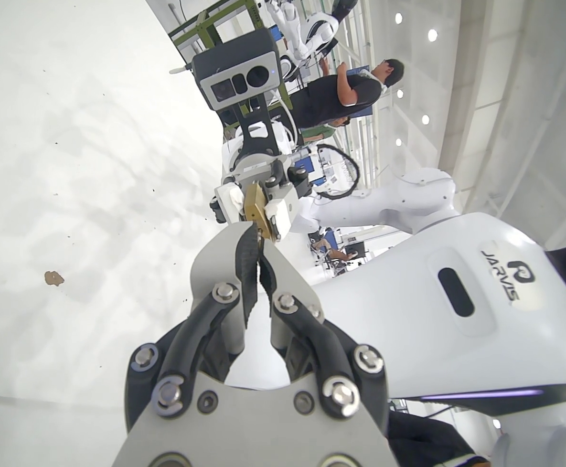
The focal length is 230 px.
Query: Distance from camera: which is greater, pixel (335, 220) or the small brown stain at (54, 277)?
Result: pixel (335, 220)
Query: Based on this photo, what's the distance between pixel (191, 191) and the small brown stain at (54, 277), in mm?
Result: about 261 mm
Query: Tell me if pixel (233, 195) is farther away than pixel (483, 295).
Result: no
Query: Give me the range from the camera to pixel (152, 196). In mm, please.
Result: about 293 mm
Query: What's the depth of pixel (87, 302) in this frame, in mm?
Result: about 175 mm
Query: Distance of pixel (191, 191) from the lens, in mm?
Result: about 392 mm
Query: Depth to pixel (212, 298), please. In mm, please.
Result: about 78 mm
